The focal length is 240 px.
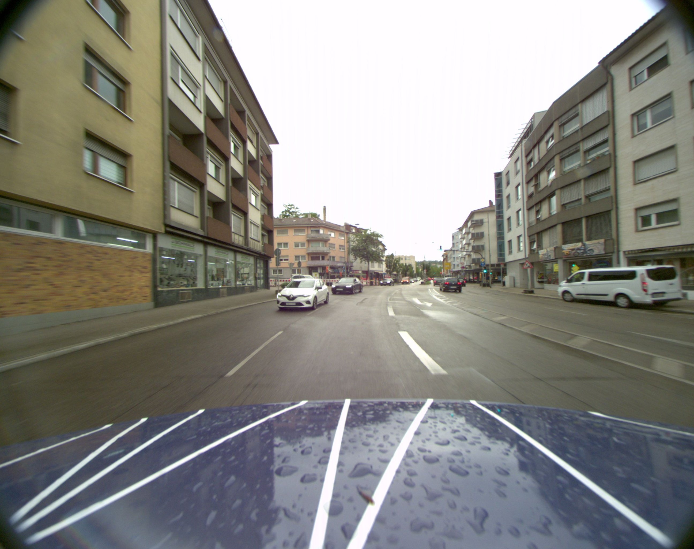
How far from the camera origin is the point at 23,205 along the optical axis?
636cm

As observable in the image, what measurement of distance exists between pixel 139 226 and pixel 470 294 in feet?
74.6

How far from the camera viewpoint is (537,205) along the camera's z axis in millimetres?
24298

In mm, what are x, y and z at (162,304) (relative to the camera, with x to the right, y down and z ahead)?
(-8562, 1238, 11245)

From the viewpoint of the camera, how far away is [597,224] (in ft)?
58.5

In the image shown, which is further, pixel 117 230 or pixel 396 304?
pixel 396 304

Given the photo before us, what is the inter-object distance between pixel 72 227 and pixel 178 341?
6729mm

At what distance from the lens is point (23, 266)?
6476 mm

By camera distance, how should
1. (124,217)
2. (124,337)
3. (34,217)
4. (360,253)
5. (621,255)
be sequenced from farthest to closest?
(360,253), (621,255), (124,217), (34,217), (124,337)

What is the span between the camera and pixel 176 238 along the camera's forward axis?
12.2 m

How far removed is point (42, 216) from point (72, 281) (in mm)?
1961

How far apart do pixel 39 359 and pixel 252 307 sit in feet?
26.3

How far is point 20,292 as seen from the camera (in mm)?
6394

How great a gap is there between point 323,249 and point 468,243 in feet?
131

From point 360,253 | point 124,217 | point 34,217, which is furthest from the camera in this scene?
point 360,253

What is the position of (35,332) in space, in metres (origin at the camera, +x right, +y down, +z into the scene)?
(-8.59, 1.52, 6.68)

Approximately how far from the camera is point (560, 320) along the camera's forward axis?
28.4 feet

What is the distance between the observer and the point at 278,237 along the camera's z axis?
5116cm

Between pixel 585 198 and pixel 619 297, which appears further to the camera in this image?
pixel 585 198

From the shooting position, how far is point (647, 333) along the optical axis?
22.6 feet

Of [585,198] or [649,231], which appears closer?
[649,231]

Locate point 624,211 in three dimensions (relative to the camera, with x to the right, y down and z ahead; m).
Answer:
(17.57, -4.20, 15.50)

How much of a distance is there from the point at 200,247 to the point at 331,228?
40.7 metres
